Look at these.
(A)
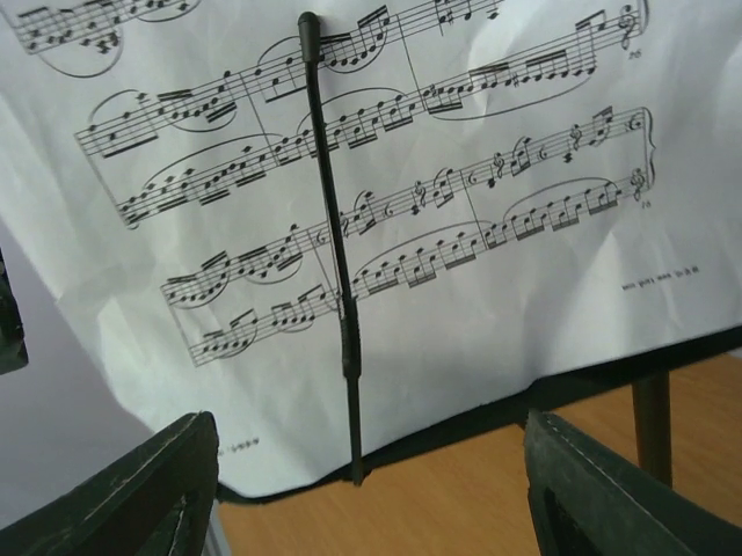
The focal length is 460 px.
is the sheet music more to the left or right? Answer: Right.
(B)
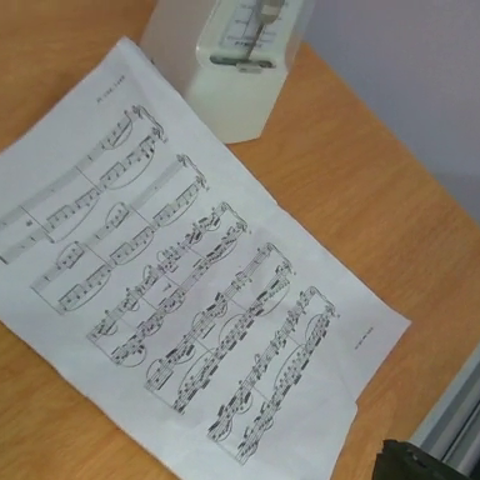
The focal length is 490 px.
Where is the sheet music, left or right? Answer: Left.
